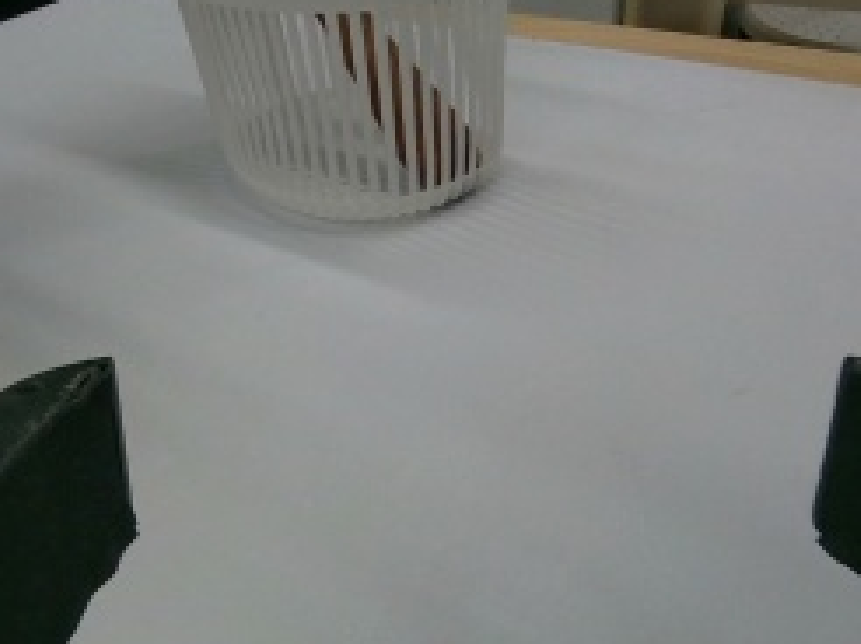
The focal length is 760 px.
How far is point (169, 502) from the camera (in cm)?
20.4
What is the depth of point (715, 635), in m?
0.162
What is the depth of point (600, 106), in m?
0.371
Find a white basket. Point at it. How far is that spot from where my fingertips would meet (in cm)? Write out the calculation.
Where the fingertips would meet: pixel (464, 397), depth ≈ 11.2 cm
White basket: pixel (351, 50), depth ≈ 25.0 cm
Forward = object depth − fingertip depth = 25.0 − 11.2 = 13.8 cm
Right of the fingertips ≈ -2.6 cm
Down from the fingertips ≈ -10.4 cm
Straight-line distance = √(forward² + right² + down²) = √(13.8² + (-2.6)² + (-10.4)²) = 17.5 cm
